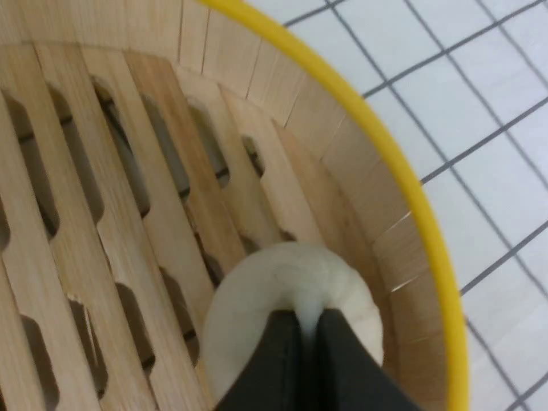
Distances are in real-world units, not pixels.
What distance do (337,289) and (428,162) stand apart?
5.77 inches

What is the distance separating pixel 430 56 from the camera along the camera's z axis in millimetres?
274

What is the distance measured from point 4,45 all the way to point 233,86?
3.26 inches

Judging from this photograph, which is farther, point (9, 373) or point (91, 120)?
point (91, 120)

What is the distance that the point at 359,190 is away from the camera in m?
0.183

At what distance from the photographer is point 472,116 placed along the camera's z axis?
0.267 metres

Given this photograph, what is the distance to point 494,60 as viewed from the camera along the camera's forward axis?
284 mm

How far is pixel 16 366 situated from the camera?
0.158m

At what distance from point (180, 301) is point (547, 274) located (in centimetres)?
17.5

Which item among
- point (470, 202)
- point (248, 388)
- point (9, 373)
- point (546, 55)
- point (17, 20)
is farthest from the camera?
point (546, 55)

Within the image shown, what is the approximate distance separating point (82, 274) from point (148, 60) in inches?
3.35

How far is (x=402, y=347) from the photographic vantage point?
0.177 metres

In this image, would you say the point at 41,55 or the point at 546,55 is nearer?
the point at 41,55

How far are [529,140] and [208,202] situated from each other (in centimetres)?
17.9

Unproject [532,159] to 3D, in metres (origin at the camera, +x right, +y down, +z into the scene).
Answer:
(0.133, -0.024, 0.266)

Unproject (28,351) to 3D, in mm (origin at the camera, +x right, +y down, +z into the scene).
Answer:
(-75, 45, 160)

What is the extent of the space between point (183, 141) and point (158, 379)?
0.280 feet

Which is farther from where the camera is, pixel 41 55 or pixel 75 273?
pixel 41 55

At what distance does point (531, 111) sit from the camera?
27.7cm

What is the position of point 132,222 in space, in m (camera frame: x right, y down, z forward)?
(-0.049, 0.006, 0.181)

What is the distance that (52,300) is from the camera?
167 mm

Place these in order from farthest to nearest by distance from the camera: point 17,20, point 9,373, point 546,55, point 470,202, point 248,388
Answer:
1. point 546,55
2. point 470,202
3. point 17,20
4. point 9,373
5. point 248,388

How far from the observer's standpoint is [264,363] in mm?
90
